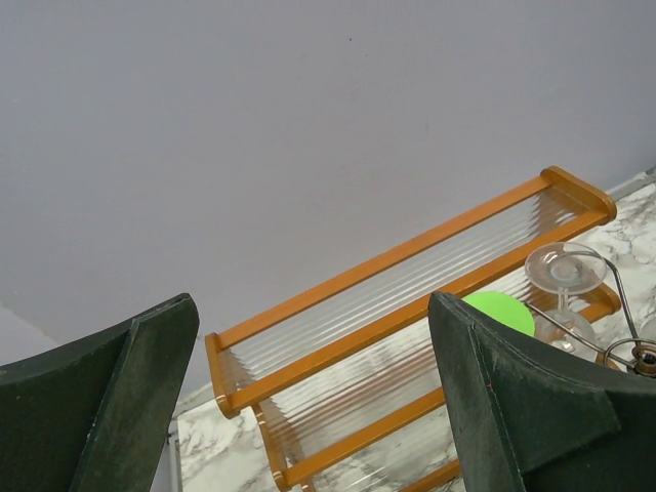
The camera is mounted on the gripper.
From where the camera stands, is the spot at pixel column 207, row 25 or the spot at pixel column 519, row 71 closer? spot at pixel column 207, row 25
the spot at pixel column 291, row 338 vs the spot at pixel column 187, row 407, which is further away spot at pixel column 187, row 407
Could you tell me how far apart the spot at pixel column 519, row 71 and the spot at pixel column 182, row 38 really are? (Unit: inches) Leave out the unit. 19.3
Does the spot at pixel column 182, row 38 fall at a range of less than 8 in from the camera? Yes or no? no
